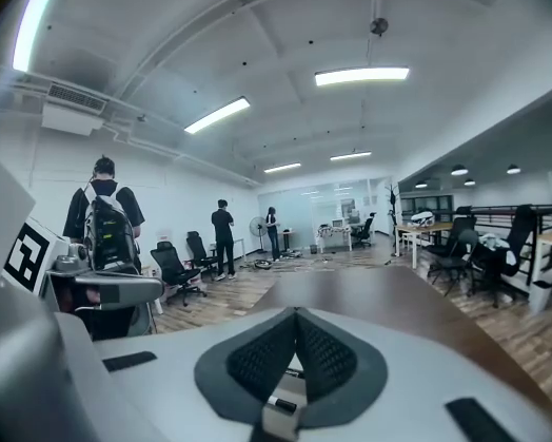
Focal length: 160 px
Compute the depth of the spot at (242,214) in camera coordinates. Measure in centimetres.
542.0
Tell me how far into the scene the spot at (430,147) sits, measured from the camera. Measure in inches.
87.3
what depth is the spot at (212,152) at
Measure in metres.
4.036
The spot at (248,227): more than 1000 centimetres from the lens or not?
no
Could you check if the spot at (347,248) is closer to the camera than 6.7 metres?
yes
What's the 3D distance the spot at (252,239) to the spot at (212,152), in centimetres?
311.7
